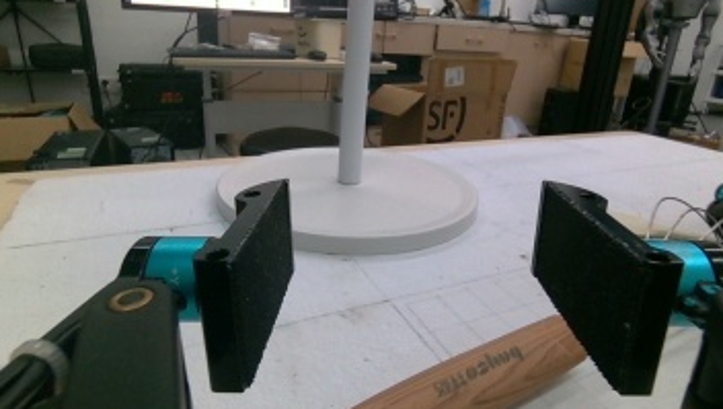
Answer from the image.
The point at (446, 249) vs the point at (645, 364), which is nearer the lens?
the point at (645, 364)

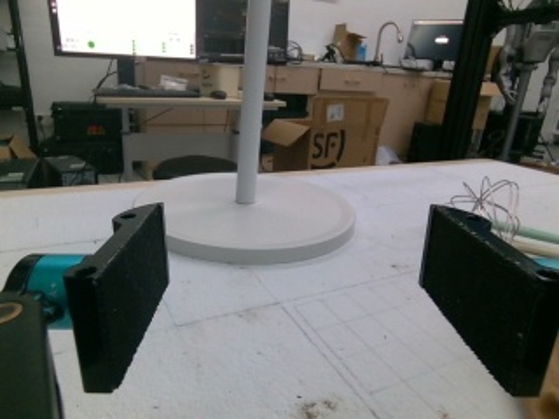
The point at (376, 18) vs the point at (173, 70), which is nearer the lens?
the point at (173, 70)

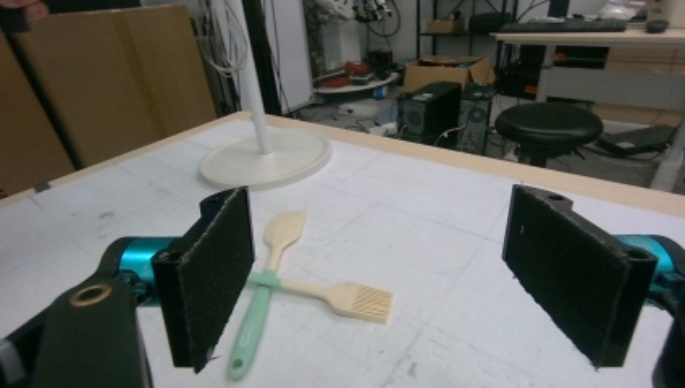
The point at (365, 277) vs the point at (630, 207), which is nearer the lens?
the point at (365, 277)

